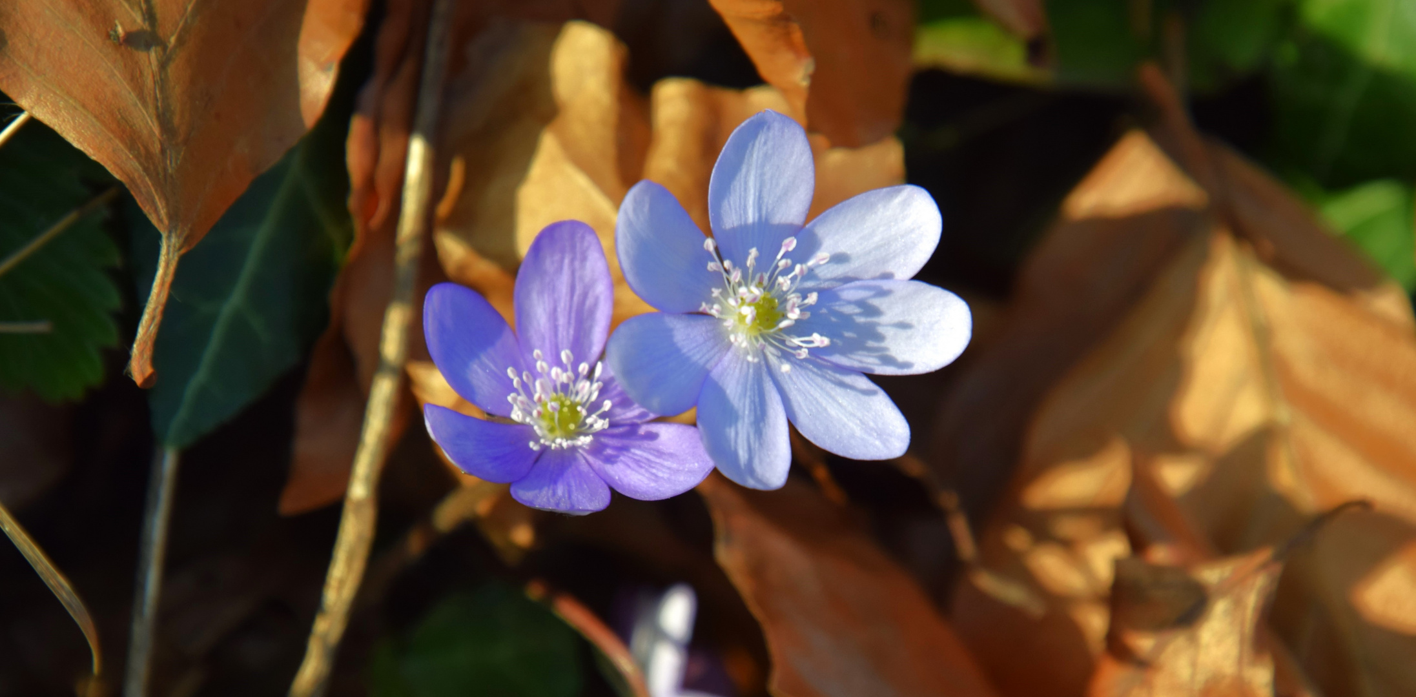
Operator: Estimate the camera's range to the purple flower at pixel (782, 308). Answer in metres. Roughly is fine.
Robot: 0.09 m
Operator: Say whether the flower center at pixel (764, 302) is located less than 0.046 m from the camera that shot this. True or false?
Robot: false
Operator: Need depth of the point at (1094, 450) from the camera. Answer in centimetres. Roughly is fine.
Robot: 11 cm
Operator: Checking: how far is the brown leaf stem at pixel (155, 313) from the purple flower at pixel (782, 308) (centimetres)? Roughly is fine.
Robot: 4 cm
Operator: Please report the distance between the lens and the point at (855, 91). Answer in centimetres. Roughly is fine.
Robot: 10 cm
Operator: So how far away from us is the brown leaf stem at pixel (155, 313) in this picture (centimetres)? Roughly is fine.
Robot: 8 cm
